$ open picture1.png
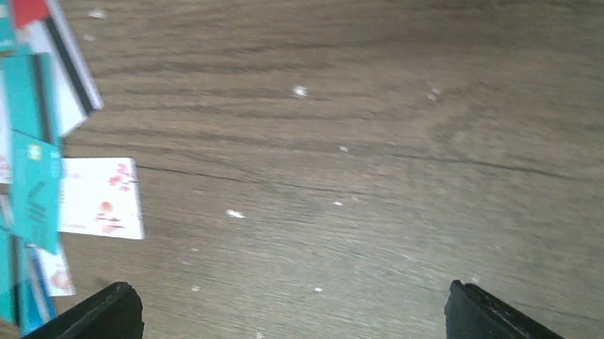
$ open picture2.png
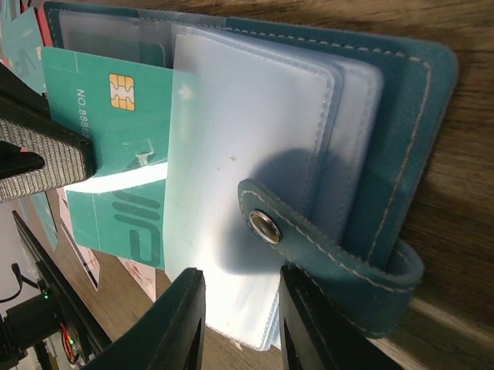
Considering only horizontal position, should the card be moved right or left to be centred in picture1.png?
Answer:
right
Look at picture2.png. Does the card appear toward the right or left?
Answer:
left
